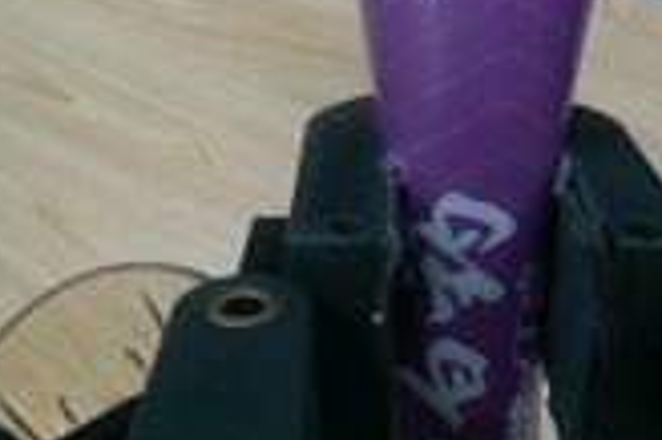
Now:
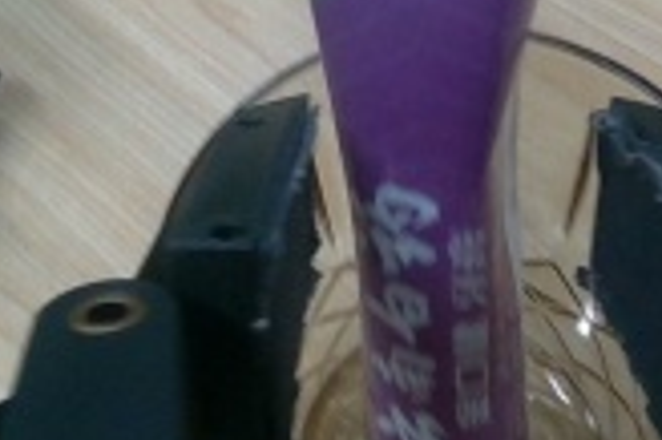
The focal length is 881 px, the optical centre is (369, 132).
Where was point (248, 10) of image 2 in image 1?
[75, 214]
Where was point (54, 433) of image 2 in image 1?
on the gripper
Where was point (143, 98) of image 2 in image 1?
out of view
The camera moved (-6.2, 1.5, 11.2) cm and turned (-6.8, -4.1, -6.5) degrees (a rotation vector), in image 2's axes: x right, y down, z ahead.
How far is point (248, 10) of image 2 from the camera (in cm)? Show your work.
Same point in image 1: (75, 214)
Lens distortion: small
With the camera's turn undone = (75, 214) rotated by (6.8, 4.1, 6.5) degrees = (143, 79)
Parallax in x = 143 - 248 = -105 px
Pixels from centre = 143 - 369 = -226 px
Depth = (focal length × move right - pixels from centre × move ahead) / parallax = (881 × (-6.2) - (-226) × 11.2) / (-105) = (-5462.2 - (-2531.2)) / (-105) = -2931 / (-105) = 27.9 cm
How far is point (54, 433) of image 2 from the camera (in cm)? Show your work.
Same point in image 1: it moves with the camera, so can't triangulate
Depth by eye ≈ 5.7 cm
